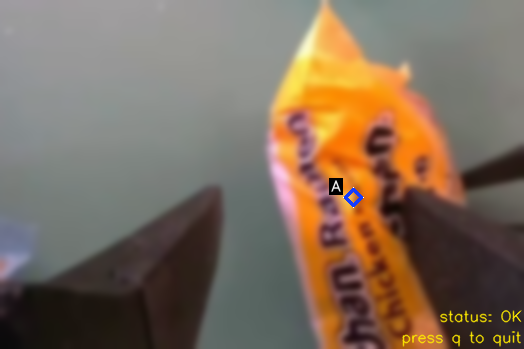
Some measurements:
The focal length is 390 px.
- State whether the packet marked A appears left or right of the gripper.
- right
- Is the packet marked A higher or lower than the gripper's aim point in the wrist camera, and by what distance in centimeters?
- 0.4 cm up
